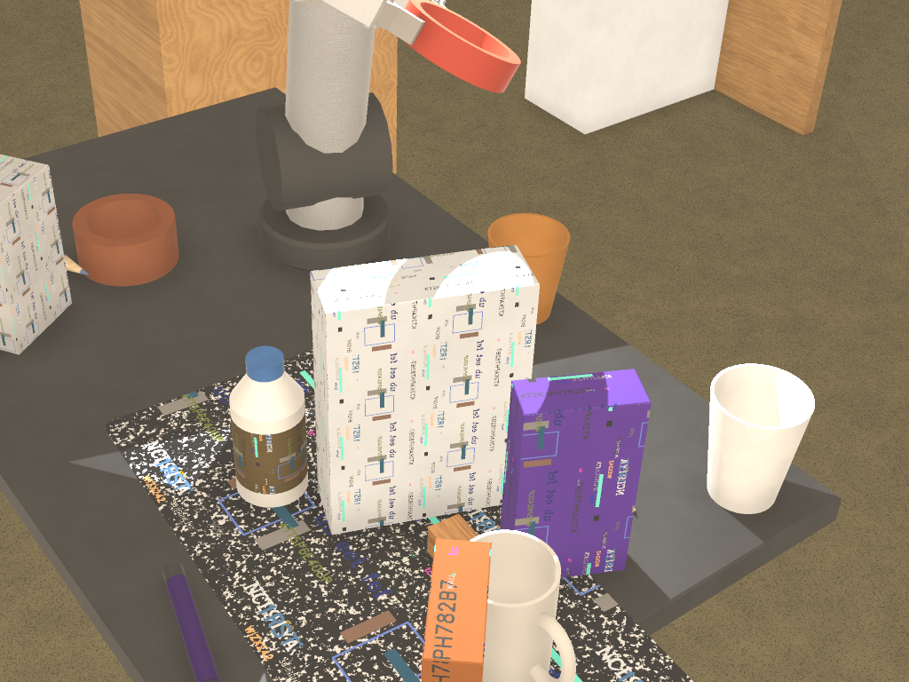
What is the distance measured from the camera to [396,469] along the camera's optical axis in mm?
1059

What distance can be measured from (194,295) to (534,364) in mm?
352

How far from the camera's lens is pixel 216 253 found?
4.615 feet

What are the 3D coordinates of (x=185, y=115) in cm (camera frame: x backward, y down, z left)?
(-164.9, -27.8, 33.2)

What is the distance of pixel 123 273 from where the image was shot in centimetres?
134.3

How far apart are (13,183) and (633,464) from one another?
2.020 ft

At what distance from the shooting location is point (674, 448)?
1184mm

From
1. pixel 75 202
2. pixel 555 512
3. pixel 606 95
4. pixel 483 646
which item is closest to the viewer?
pixel 483 646

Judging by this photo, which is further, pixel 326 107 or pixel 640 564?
pixel 326 107

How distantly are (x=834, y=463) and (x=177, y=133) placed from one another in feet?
3.75

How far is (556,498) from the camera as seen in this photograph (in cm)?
99.8

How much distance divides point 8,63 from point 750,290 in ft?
5.93

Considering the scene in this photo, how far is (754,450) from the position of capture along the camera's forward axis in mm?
1066

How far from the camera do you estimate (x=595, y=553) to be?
1044 millimetres

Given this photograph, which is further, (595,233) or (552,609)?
(595,233)

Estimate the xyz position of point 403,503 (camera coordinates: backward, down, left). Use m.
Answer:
(-1.083, 0.131, 0.041)

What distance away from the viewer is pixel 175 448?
1.16m

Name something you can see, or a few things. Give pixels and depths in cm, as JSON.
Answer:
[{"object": "box", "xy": [576, 465], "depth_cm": 98.2}]
